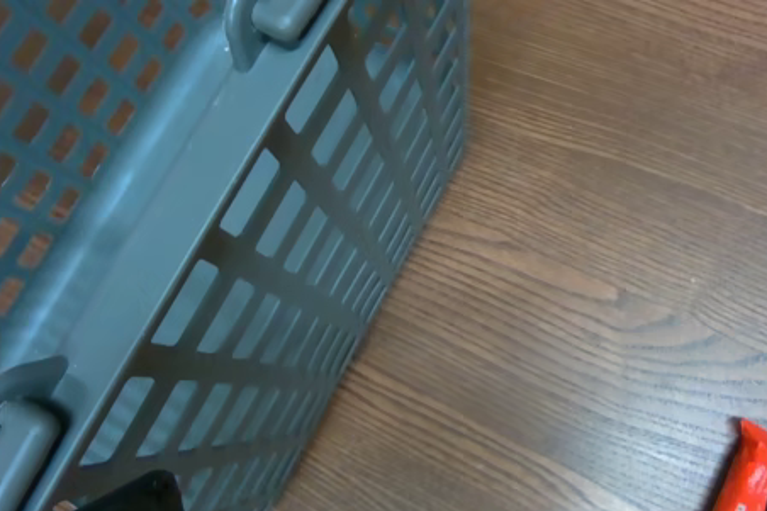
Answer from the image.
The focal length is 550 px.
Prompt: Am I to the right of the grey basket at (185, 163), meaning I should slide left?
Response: yes

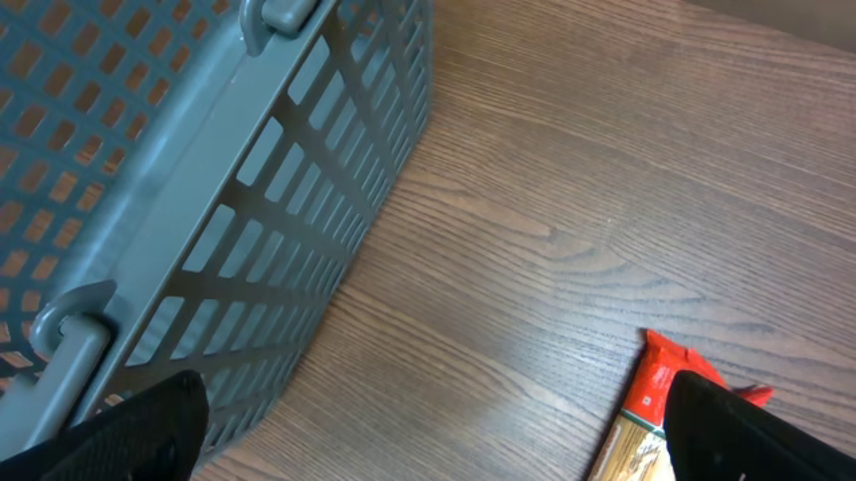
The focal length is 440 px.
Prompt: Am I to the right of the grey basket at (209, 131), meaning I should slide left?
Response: yes

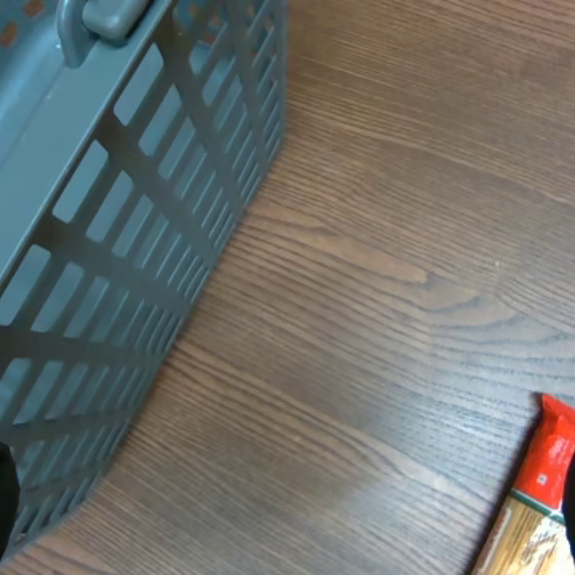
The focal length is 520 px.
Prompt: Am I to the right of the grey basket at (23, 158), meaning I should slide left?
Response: yes

